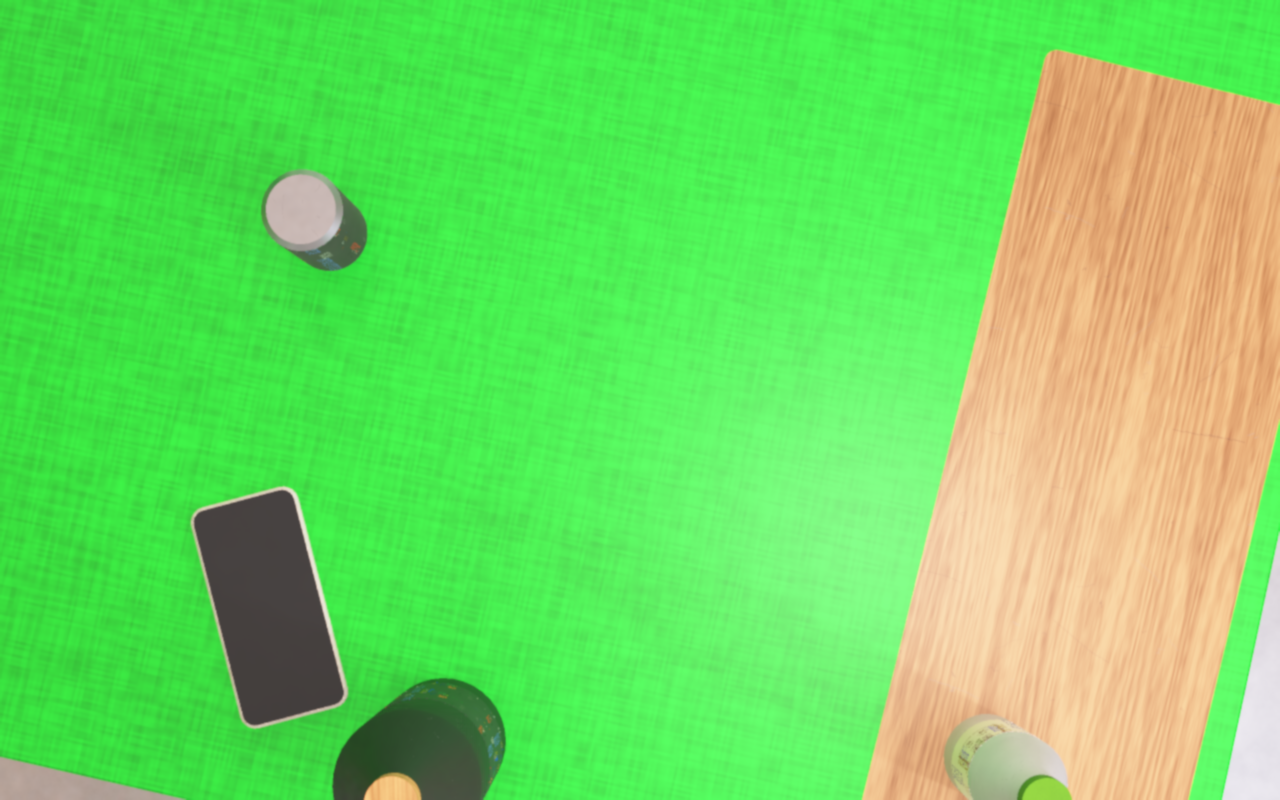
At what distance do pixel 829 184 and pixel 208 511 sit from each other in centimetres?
49.2

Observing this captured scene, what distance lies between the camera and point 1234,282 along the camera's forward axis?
1.539 m

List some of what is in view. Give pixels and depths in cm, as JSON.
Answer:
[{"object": "can", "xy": [314, 220], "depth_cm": 140.9}]

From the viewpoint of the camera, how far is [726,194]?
154.4cm

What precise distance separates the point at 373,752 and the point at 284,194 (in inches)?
14.69

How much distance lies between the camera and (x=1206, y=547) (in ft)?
5.024

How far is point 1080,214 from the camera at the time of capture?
1542mm

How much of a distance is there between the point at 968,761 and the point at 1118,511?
22.9 centimetres

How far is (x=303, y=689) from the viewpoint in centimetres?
152.1

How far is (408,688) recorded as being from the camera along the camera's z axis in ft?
5.016

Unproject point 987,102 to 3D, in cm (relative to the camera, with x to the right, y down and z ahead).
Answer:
(24.5, -21.0, 154.6)

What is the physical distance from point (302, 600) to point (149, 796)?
39.31 inches

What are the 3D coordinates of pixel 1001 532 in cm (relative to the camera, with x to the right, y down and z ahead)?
(25.3, 9.3, 153.2)

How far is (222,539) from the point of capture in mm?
1526

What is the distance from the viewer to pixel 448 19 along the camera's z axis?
1550 mm
